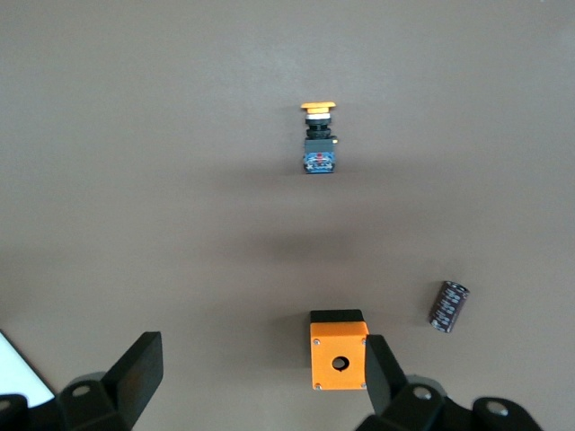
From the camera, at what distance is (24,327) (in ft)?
1.656

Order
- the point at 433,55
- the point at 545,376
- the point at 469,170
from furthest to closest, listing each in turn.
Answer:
the point at 545,376 → the point at 469,170 → the point at 433,55

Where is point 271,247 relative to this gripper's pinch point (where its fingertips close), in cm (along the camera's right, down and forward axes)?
(-1.3, -2.0, 29.5)

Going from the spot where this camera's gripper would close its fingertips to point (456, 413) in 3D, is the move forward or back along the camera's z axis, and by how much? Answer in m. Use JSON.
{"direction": "back", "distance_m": 0.061}

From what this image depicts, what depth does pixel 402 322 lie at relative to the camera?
481mm

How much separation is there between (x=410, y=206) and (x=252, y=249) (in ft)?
0.689

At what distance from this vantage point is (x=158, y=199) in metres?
0.447

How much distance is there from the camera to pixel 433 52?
389 mm

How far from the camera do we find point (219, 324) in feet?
1.614

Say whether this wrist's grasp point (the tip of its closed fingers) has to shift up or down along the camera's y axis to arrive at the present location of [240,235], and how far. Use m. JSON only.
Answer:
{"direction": "up", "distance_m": 0.035}

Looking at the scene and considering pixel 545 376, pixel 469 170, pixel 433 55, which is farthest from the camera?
pixel 545 376

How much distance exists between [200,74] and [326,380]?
40.3 cm

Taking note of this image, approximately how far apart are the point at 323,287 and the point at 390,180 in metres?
0.166

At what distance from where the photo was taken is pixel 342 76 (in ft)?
1.312

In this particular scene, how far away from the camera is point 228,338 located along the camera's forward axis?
0.497 metres

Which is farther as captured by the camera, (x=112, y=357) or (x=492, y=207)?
(x=112, y=357)

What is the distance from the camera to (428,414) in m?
0.095

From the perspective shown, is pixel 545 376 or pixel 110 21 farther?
pixel 545 376

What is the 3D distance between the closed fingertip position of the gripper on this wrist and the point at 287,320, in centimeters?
33.4

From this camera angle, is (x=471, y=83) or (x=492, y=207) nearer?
(x=471, y=83)

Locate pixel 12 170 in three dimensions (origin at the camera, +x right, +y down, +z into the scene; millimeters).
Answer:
(-357, -60, 443)

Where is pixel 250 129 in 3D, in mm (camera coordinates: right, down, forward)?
(-48, -105, 419)

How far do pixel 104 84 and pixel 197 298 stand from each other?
29.5 centimetres

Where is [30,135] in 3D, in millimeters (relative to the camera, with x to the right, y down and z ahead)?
(-323, -102, 430)

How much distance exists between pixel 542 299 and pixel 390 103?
335mm

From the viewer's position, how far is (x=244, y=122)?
0.417 m

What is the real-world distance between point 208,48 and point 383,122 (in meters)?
0.220
